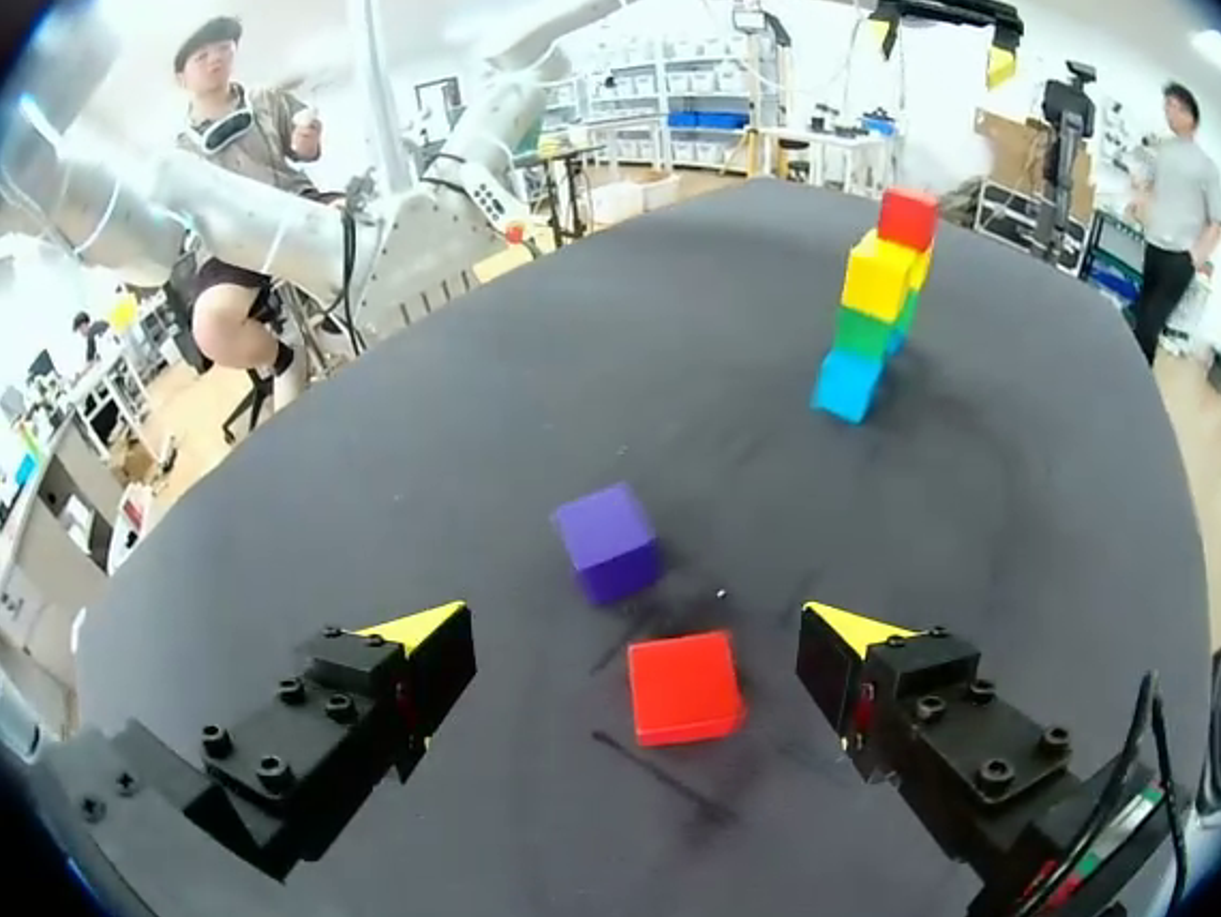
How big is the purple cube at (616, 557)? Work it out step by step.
True size ≈ 4.1 cm
Opposite edges: (590, 495), (631, 592)
Apparent size = √((631 − 590)² + (592 − 495)²) = 105 px
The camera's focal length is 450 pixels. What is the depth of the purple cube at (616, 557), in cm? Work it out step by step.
Distance = focal length × true size ÷ apparent size = 450 × 4.1 ÷ 105 = 17.6 cm
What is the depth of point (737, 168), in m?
3.868
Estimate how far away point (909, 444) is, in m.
0.222
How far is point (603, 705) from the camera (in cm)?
14.3
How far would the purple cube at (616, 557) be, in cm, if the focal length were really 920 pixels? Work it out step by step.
Distance = focal length × true size ÷ apparent size = 920 × 4.1 ÷ 105 = 35.9 cm
